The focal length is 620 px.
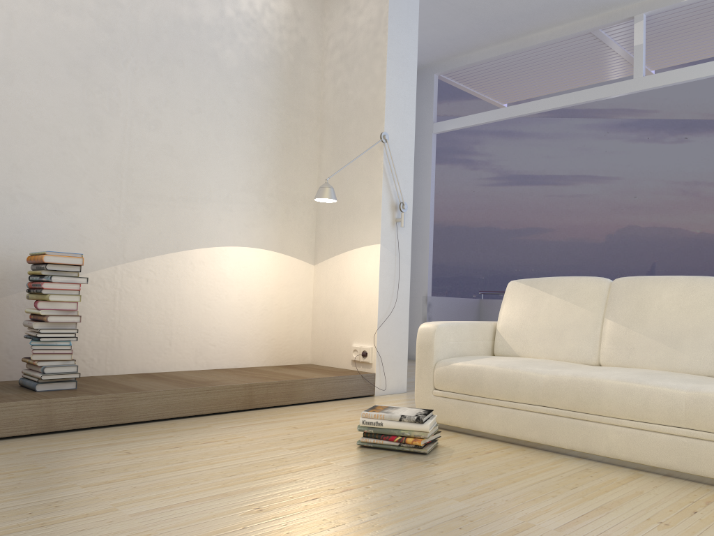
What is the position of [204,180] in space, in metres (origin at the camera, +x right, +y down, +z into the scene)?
(-1.05, -0.60, 4.25)

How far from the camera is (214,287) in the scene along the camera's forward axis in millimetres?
4287

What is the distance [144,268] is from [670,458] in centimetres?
308

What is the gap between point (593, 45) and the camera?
6608mm

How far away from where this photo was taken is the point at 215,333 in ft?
14.1

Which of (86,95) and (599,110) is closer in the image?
(86,95)

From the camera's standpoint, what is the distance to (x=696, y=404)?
2.43 metres

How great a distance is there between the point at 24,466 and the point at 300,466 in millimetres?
1028

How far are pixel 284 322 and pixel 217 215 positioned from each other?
98 cm

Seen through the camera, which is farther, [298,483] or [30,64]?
[30,64]

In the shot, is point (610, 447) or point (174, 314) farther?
point (174, 314)

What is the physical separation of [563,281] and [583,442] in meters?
1.10

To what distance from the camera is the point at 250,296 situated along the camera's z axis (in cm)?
450

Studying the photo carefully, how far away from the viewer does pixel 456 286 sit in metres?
10.7

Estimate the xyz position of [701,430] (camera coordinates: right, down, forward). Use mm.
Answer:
(1352, 636, 2425)

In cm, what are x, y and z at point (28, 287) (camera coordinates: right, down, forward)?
(-171, 10, 322)

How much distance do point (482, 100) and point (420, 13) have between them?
536 cm

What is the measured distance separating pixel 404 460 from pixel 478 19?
507 cm

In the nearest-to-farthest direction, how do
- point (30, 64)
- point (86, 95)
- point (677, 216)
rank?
point (30, 64) < point (86, 95) < point (677, 216)

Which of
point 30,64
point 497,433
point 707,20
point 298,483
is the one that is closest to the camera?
point 298,483

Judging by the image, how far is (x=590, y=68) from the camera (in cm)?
724

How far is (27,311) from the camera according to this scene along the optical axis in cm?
320

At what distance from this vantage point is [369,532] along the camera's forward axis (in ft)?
5.83
